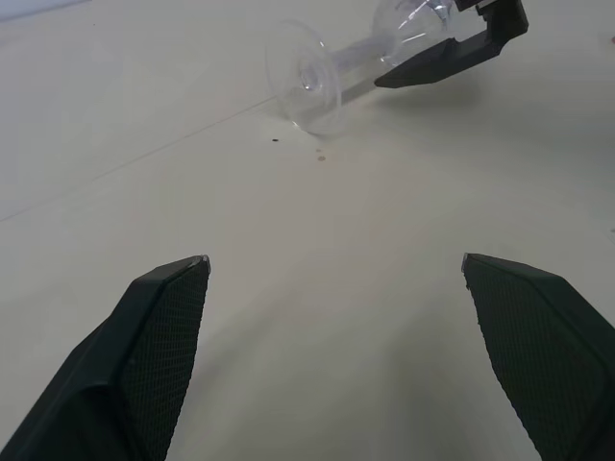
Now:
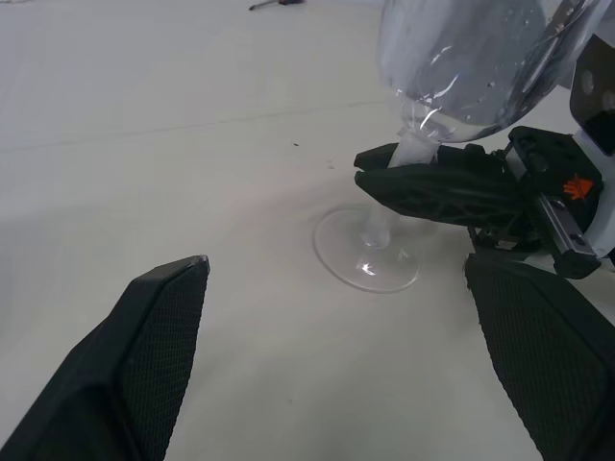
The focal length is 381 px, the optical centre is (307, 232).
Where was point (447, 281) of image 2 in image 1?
hidden
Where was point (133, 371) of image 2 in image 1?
on the gripper
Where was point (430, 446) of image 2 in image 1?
out of view
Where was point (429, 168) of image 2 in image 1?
moved
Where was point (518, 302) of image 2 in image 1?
on the gripper
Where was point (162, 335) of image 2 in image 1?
on the gripper
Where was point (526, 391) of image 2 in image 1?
on the gripper
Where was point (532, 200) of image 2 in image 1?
moved
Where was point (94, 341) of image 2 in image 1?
on the gripper
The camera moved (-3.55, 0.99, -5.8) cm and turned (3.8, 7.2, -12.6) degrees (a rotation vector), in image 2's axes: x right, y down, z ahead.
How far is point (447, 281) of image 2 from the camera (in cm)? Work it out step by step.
Same point in image 1: hidden, so can't triangulate
Estimated depth: about 22.7 cm
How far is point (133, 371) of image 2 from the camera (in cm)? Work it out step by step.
Same point in image 1: it moves with the camera, so can't triangulate
Estimated depth: about 6.1 cm
